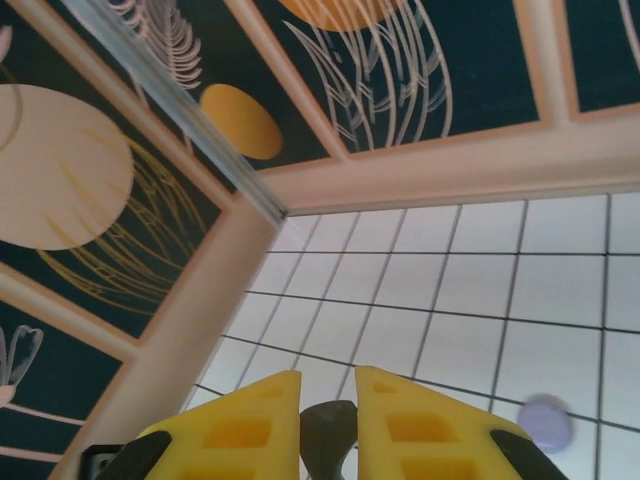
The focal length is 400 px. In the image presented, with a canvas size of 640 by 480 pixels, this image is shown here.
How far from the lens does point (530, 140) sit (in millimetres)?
542

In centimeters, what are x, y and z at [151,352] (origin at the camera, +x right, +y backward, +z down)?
(-31.2, -72.8, 20.1)

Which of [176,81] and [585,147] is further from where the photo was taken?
[176,81]

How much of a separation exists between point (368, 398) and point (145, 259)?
28.82 inches

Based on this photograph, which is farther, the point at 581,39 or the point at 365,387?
the point at 581,39

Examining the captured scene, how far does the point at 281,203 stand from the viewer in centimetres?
94.2

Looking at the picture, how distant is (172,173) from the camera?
76.9 centimetres

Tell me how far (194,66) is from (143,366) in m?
0.55

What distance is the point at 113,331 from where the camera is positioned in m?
0.68

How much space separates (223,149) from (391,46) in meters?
0.44

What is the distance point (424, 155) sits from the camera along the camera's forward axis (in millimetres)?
645

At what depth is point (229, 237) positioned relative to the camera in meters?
0.87

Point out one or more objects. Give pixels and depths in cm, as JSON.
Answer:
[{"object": "round lilac case", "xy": [545, 423], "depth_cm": 38.8}]

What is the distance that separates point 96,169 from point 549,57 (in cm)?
68.3

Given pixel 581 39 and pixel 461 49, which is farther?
pixel 461 49

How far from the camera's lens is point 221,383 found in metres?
0.69

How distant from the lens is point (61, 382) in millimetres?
619

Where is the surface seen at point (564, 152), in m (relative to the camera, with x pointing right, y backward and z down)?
(0.335, -0.535, -0.125)
